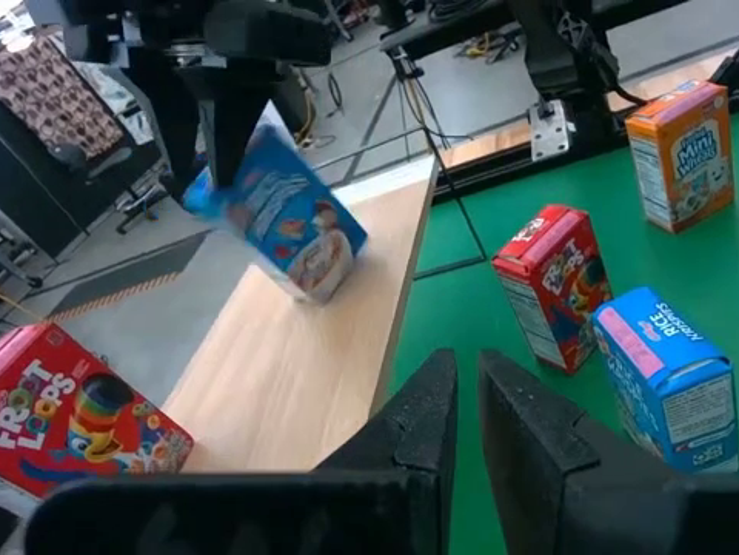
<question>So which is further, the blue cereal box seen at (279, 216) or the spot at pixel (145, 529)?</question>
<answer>the blue cereal box seen at (279, 216)</answer>
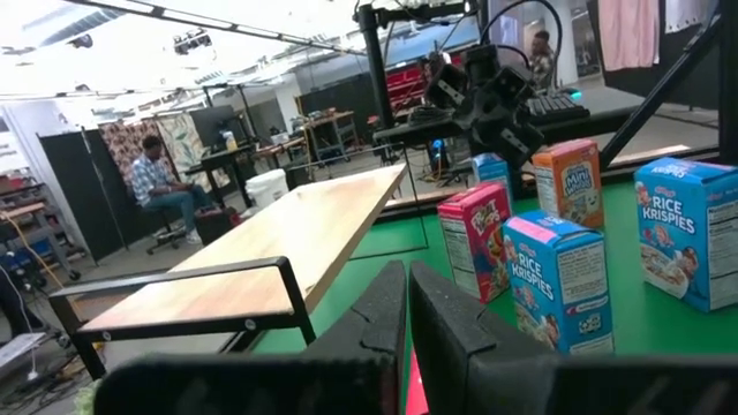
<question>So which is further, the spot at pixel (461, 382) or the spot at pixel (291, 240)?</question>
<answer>the spot at pixel (291, 240)</answer>
